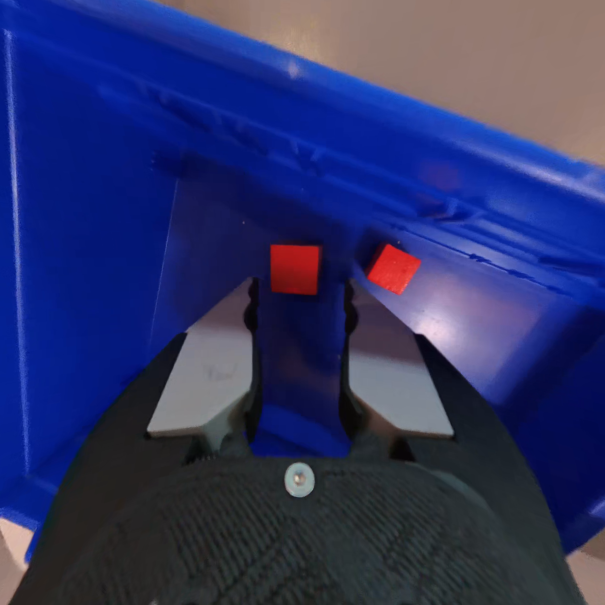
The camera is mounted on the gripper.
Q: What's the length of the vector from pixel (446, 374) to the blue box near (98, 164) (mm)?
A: It comes to 157 millimetres.
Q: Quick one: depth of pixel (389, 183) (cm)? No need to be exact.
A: It's roughly 7 centimetres from the lens.
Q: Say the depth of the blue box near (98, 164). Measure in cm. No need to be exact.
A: That's 11 centimetres.
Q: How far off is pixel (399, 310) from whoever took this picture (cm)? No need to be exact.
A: 16 centimetres, roughly.
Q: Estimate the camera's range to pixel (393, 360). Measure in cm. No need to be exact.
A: I'd estimate 8 centimetres.
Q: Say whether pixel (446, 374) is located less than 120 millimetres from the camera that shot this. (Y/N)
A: Y
